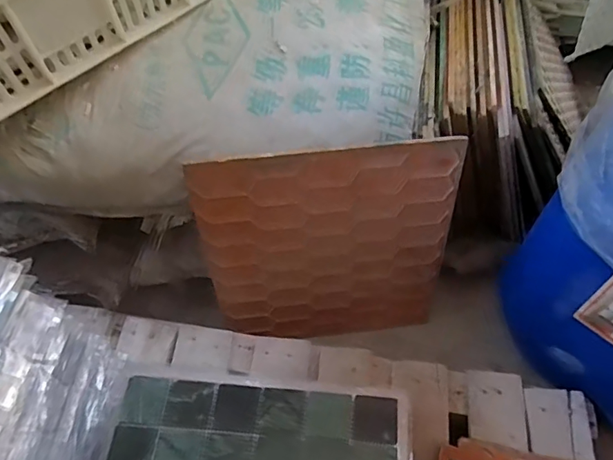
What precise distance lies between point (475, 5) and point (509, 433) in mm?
690

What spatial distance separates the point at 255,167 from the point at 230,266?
0.631ft

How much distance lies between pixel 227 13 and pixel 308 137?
0.200 meters

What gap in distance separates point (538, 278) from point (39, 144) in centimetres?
66.3

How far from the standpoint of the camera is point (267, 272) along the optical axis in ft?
2.485

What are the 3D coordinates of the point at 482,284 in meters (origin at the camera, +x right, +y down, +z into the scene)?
(0.311, 0.096, 0.870)

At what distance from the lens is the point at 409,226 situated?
2.307ft

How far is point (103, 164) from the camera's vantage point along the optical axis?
648mm

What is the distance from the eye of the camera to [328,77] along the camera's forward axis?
2.020 feet

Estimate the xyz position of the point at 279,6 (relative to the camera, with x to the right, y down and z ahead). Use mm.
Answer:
(-34, -288, 647)

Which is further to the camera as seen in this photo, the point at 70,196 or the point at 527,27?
the point at 527,27

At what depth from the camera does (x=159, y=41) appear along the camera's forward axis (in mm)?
643

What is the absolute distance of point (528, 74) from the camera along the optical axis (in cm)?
79.8

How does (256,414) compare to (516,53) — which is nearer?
(256,414)

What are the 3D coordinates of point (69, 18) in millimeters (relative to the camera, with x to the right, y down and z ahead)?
(-259, -232, 561)

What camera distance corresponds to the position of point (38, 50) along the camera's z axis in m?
0.562

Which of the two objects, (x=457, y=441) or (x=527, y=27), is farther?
(x=527, y=27)

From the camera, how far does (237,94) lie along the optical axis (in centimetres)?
62.2

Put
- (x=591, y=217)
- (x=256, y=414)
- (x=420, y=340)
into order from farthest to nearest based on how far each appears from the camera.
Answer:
(x=420, y=340)
(x=256, y=414)
(x=591, y=217)

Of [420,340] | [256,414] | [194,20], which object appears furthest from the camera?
[420,340]

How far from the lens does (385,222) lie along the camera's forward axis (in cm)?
70.0

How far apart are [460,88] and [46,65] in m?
0.554

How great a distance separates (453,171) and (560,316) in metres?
0.240
